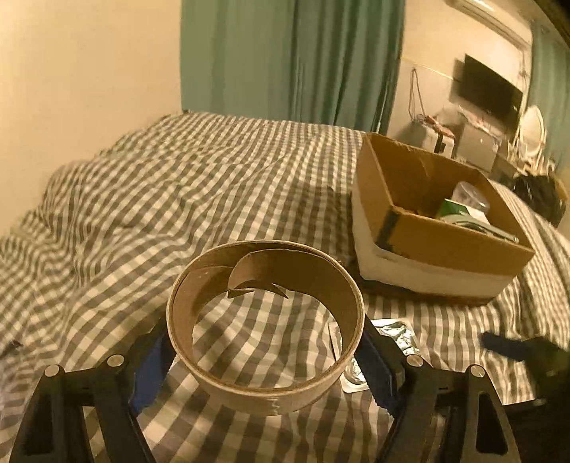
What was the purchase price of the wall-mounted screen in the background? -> Cannot be determined from the photo.
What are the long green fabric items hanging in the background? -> Curtains.
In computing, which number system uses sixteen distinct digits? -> Hexadecimal.
Please give distance of the open cardboard box at 432,220 from the surface at 435,330. Report lengths in inches. No need to be exact. -> About 5 inches.
How far back from the lens is the surface at 367,243? Report lengths in inches. No need to be exact. -> 9 inches or so.
Guess how far the surface at 96,332 is from the lens. Report lengths in inches. No need to be exact. -> It's 4 inches away.
Please verify whether the lens is less than 20 inches from the open cardboard box at 432,220. -> yes
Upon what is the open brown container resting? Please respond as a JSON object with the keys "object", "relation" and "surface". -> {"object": "cardboard box", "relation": "on", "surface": "checkered cloth"}
